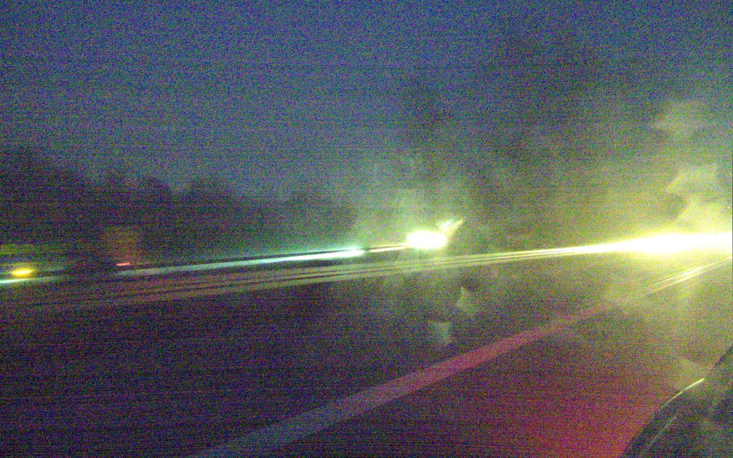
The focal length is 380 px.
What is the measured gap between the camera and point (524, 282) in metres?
9.80

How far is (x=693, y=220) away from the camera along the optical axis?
49.0m

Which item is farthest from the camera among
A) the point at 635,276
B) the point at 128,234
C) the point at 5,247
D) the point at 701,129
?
the point at 701,129

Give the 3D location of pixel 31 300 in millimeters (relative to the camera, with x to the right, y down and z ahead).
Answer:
(-3854, 859, 4430)

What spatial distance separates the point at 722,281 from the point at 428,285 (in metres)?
8.68

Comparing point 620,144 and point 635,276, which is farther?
point 620,144

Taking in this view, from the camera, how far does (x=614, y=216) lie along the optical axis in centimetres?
4817

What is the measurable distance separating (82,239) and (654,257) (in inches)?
1377

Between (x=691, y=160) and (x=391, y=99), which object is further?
(x=691, y=160)

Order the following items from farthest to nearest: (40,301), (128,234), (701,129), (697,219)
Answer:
1. (701,129)
2. (697,219)
3. (128,234)
4. (40,301)

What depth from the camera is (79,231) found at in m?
26.8

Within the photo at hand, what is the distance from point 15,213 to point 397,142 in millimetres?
30345

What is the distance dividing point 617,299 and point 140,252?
32.5 m

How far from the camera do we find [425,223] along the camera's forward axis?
3905cm

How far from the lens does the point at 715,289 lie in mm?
9182

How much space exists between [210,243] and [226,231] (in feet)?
10.1

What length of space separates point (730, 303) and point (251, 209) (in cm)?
6171

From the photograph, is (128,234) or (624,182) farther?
(624,182)

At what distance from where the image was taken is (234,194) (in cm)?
5962

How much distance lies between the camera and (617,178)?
47158 millimetres

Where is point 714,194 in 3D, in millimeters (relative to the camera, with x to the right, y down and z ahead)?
(51440, -4169, 55332)

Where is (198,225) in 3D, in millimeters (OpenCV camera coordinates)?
(-22887, 92, 53208)

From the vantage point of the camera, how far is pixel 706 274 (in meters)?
12.0
